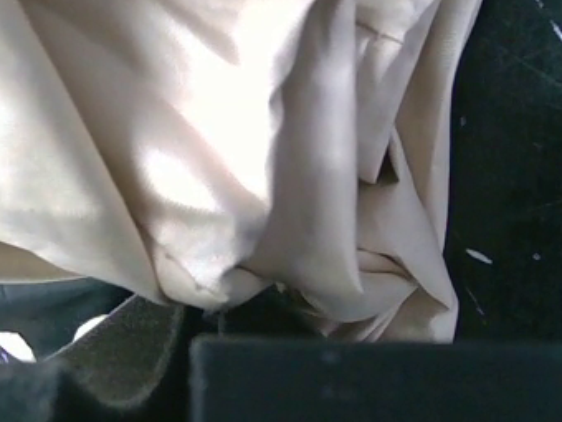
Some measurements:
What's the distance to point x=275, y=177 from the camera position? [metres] about 0.090 m
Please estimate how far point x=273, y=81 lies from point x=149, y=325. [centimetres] about 3.4 cm
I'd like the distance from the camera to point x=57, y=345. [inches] about 8.8 in
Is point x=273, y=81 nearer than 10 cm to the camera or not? yep
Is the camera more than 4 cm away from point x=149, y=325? yep
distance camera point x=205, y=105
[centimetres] about 8.8 cm
